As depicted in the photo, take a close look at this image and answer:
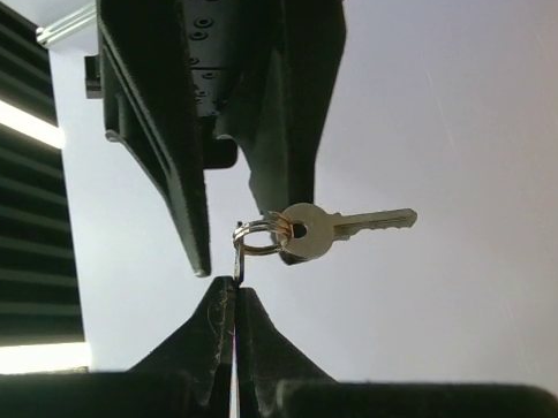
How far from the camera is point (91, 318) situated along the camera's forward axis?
2.875 ft

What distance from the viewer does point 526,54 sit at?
0.739 meters

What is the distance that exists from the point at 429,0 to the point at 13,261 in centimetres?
193.0

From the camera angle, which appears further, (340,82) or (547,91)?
(340,82)

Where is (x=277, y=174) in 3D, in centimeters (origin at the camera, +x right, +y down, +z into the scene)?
(-0.1, -1.0, 15.3)

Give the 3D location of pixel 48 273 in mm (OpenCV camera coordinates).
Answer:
(-1072, 300, 2225)

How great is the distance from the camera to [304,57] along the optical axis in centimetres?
15.1

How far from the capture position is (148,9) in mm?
140

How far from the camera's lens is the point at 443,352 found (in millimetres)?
688

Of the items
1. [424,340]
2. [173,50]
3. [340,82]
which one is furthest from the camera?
[340,82]

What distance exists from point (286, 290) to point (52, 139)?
2146 millimetres

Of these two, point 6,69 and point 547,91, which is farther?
point 6,69

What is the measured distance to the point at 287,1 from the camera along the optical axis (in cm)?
15.3

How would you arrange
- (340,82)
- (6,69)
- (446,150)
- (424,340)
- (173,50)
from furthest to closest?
(6,69) → (340,82) → (446,150) → (424,340) → (173,50)

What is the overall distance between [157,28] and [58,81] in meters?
0.999

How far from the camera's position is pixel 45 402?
0.032m

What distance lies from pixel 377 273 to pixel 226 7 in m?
0.623

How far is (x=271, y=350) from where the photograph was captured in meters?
0.091

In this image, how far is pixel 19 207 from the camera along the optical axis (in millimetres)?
2159

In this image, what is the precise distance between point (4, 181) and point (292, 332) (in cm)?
186.8

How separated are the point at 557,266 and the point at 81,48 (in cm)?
93.6

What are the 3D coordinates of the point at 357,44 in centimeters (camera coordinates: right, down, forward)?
(12.5, -26.4, 82.4)
